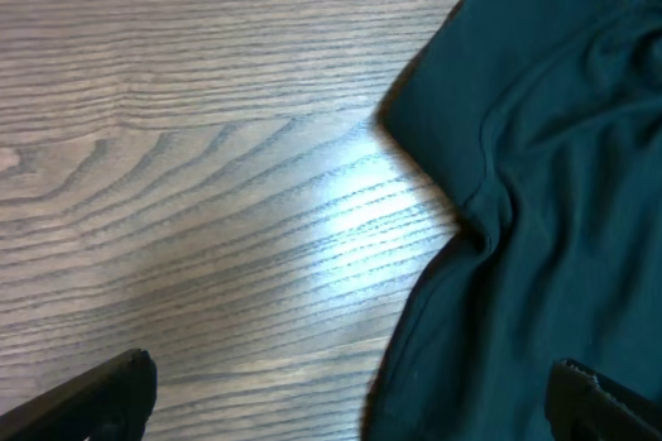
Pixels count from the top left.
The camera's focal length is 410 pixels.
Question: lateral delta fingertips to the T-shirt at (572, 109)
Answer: About 125 mm to the right, I think.

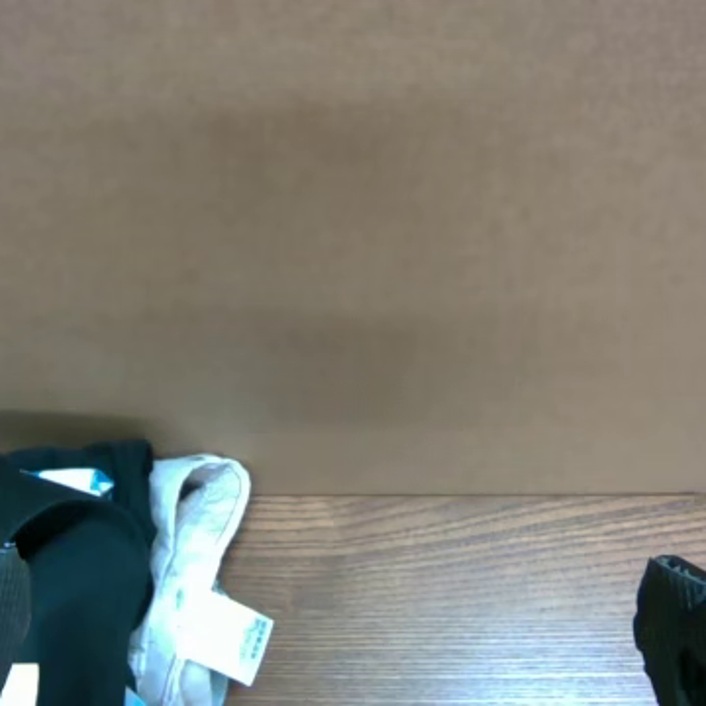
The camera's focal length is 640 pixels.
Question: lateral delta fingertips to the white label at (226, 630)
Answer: About 62 mm to the left, I think.

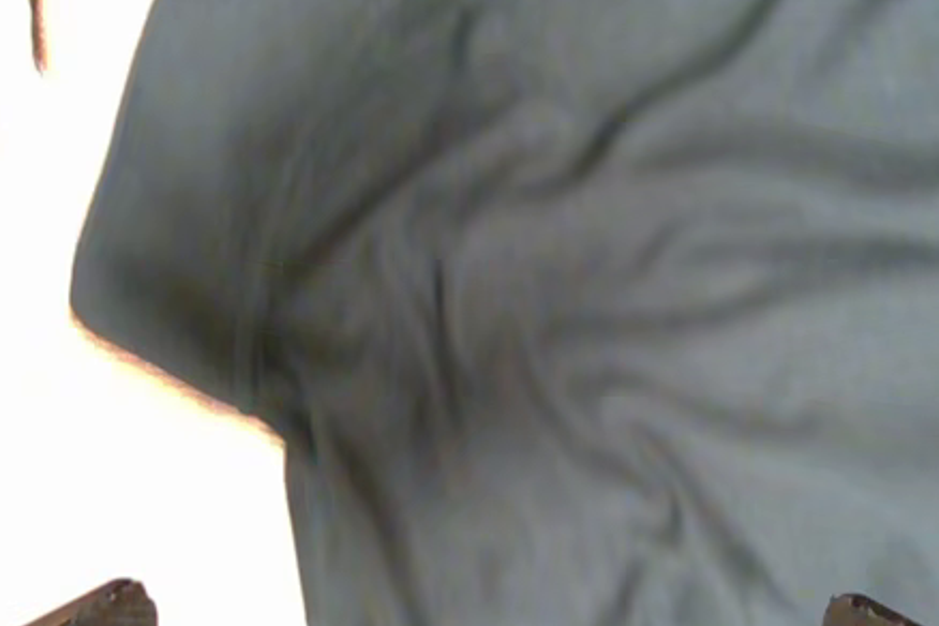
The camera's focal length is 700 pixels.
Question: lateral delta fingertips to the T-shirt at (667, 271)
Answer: About 64 mm to the right, I think.

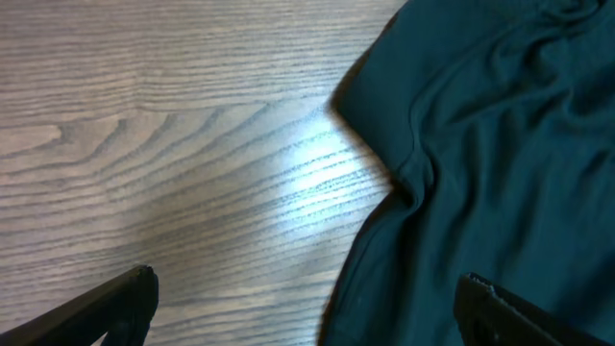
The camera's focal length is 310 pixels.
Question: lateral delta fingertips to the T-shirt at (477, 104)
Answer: About 126 mm to the right, I think.

